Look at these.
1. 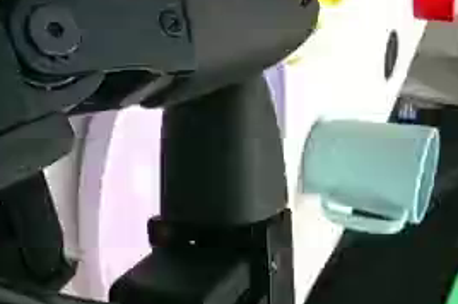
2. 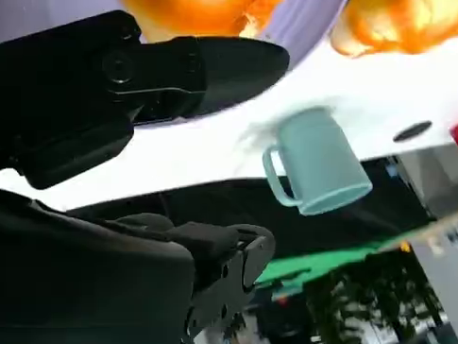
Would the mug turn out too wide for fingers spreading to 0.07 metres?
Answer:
yep
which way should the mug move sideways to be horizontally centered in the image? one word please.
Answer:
left
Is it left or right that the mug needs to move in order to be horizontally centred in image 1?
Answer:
left
